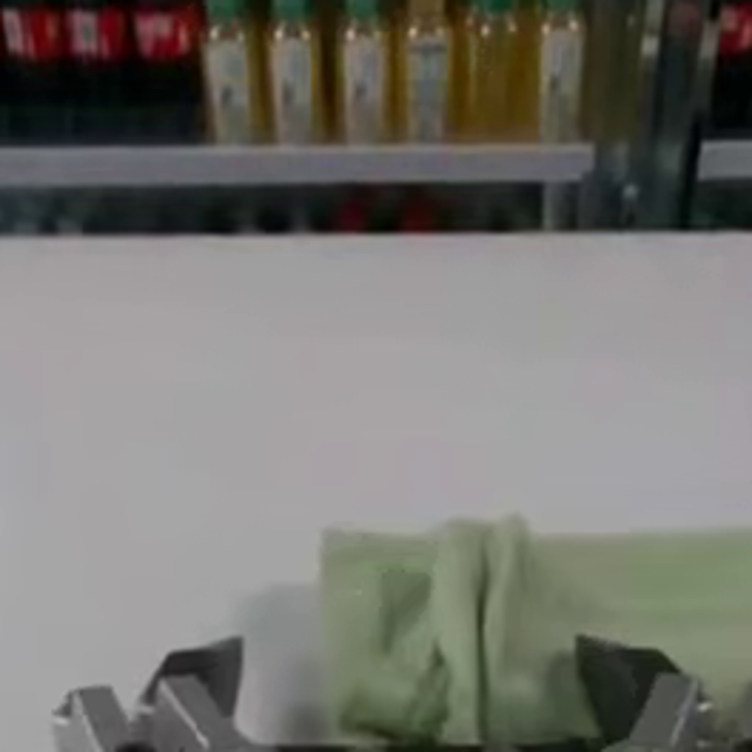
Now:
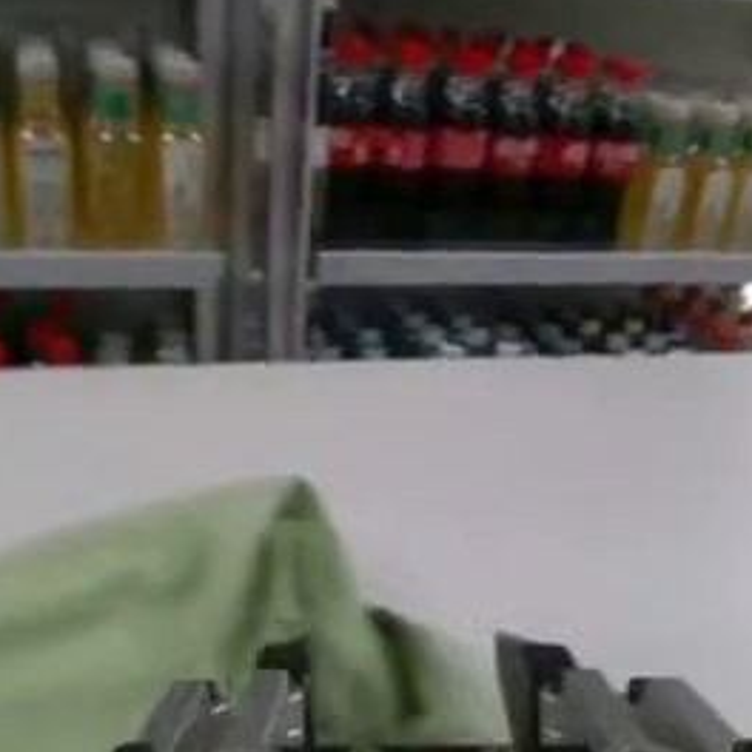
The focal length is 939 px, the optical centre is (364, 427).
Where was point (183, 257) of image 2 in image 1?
[553, 150]
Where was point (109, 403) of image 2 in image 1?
[564, 265]
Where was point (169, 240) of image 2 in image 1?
[540, 134]
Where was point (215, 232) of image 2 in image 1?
[585, 124]
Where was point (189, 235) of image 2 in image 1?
[560, 127]
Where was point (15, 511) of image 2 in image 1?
[515, 349]
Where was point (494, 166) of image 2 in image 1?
out of view
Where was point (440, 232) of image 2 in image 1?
out of view
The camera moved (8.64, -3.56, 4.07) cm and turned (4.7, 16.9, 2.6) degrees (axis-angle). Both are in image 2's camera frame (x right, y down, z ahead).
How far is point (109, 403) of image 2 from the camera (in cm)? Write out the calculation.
Same point in image 1: (564, 265)
Lens distortion: small
Corrected for the turn = (564, 265) rotated by (-4.7, -16.9, -2.6) degrees = (278, 344)
Disparity in x = 278 - 109 = 169 px
Pixels from centre = 278 - 364 = -86 px
Depth = (focal length * move right - pixels from centre * move ahead) / disparity = (939 * 8.64 - (-86) * 4.07) / 169 = (8112.96 - (-350.02)) / 169 = 8462.98 / 169 = 50.1 cm
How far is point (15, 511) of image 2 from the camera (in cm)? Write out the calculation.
Same point in image 1: (515, 349)
Lens distortion: small
Corrected for the turn = (515, 349) rotated by (-4.7, -16.9, -2.6) degrees = (234, 426)
Disparity in x = 234 - 15 = 219 px
Pixels from centre = 234 - 364 = -130 px
Depth = (focal length * move right - pixels from centre * move ahead) / disparity = (939 * 8.64 - (-130) * 4.07) / 219 = (8112.96 - (-529.1)) / 219 = 8642.06 / 219 = 39.5 cm
